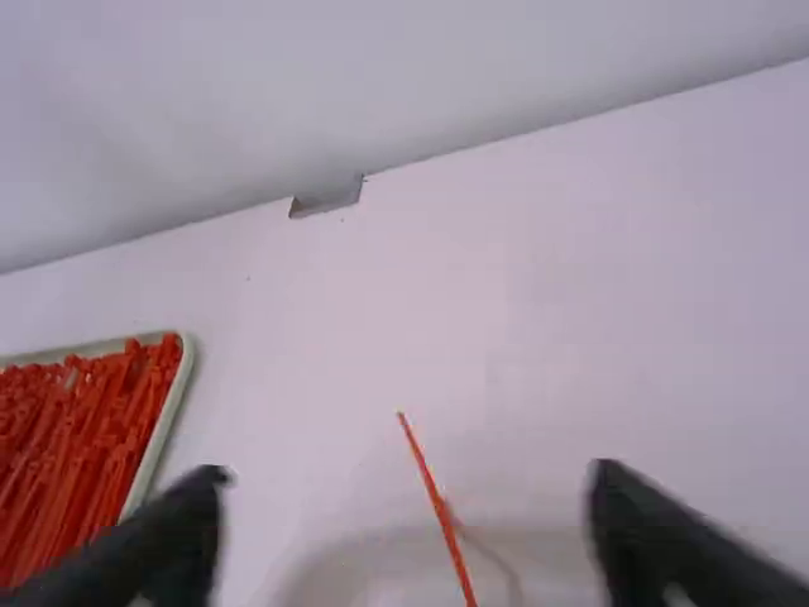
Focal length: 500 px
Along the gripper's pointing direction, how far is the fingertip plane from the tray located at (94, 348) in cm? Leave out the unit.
26.5

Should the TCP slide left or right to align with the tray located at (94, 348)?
left

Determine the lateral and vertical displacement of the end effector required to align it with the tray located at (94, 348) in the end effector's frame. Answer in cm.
24.9 to the left, 12.5 down

